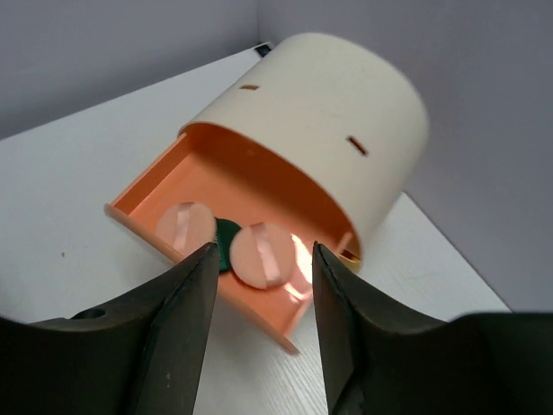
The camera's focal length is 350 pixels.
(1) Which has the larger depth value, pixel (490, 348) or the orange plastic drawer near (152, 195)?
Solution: The orange plastic drawer near (152, 195)
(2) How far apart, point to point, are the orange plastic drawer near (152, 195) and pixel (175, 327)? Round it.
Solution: Around 0.27 metres
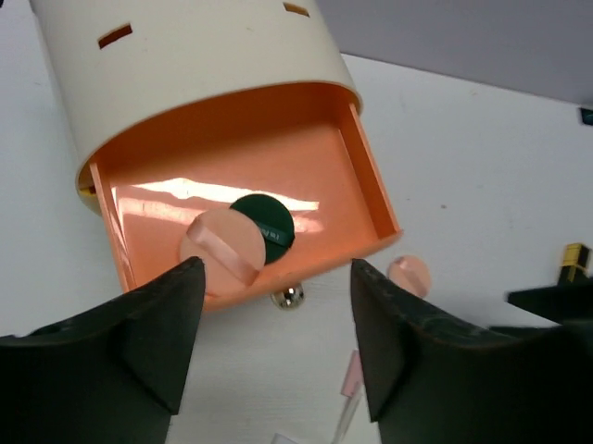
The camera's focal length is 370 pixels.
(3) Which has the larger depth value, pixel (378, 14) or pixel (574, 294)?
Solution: Pixel (378, 14)
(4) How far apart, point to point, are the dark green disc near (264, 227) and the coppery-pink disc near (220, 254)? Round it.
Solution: Around 0.04 metres
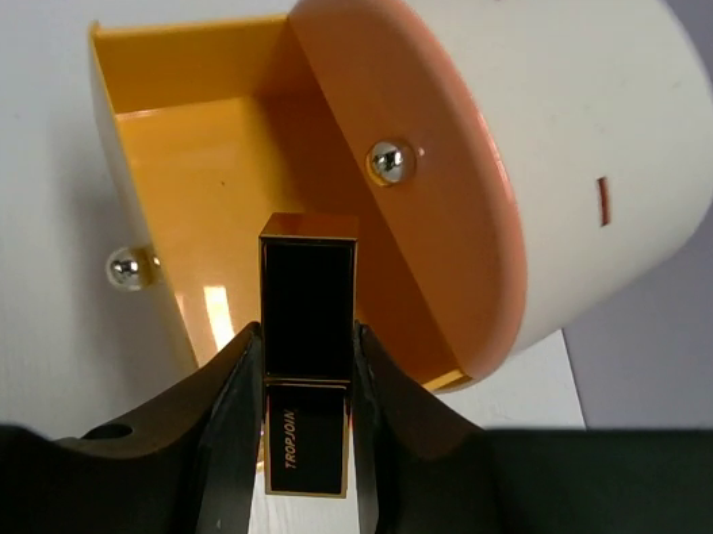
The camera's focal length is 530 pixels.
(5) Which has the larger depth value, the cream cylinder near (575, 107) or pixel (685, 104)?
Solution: Pixel (685, 104)
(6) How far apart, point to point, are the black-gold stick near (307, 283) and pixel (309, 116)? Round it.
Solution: Around 0.25 metres
